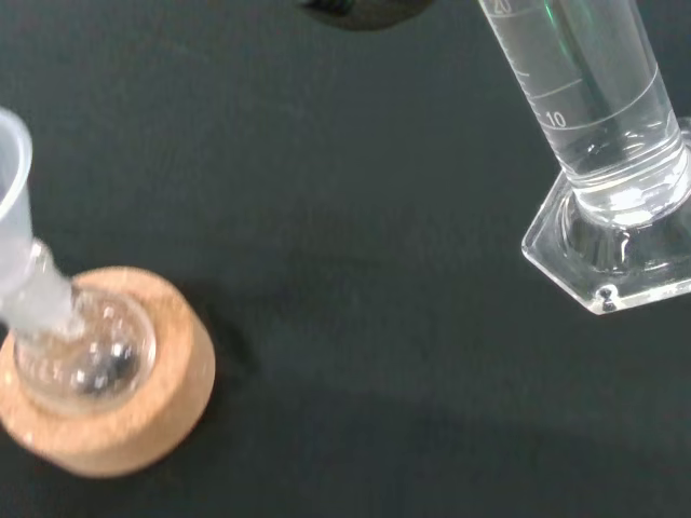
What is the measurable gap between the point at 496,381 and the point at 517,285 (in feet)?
0.150

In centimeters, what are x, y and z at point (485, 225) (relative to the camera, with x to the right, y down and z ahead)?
(6.3, -1.6, 30.4)

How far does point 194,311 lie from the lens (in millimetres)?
297

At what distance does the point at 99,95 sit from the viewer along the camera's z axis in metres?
0.381

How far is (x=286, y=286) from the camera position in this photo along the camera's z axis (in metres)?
0.298

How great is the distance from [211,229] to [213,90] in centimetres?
9.7

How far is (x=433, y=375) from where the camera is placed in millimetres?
268

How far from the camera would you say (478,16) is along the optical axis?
382mm

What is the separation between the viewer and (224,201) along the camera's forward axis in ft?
1.079

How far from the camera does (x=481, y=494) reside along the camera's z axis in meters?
0.242

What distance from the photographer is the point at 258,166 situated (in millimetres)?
339

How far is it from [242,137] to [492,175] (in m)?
0.132

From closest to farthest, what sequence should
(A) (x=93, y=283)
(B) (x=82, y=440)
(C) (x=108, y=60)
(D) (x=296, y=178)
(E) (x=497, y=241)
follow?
(B) (x=82, y=440) < (A) (x=93, y=283) < (E) (x=497, y=241) < (D) (x=296, y=178) < (C) (x=108, y=60)

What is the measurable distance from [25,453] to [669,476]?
0.248 metres

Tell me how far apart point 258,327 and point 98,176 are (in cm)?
13.1

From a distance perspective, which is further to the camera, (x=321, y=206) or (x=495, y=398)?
(x=321, y=206)

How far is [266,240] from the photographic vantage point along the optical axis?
12.35 inches

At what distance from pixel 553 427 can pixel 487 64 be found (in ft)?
0.664

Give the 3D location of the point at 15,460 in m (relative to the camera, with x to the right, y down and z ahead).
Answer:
(-0.135, 0.081, 0.269)

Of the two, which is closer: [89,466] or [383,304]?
[89,466]

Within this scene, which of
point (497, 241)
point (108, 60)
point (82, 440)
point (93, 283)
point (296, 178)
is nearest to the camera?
point (82, 440)

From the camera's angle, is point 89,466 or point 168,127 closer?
point 89,466

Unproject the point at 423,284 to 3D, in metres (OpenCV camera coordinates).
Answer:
(0.033, 0.011, 0.291)
